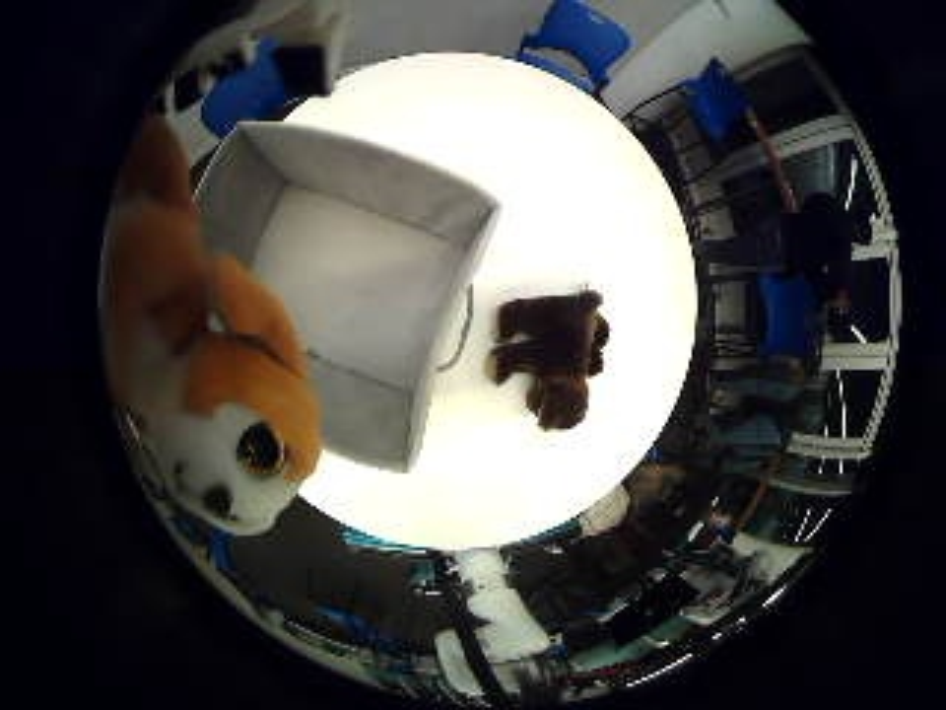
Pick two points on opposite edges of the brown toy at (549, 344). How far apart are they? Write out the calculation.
Physical size ≈ 16.8 cm
Endpoints: (549, 297), (549, 427)
Size in pixels = 427 - 297 = 130 px
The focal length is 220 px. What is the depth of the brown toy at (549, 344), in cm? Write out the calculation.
Distance from the camera = focal length × physical size / size in pixels = 220 × 16.8 / 130 = 28.4 cm
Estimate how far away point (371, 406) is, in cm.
20.1
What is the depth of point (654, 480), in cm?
82.6
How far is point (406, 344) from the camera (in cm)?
28.1
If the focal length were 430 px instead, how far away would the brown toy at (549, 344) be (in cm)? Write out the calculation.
Distance from the camera = focal length × physical size / size in pixels = 430 × 16.8 / 130 = 55.6 cm
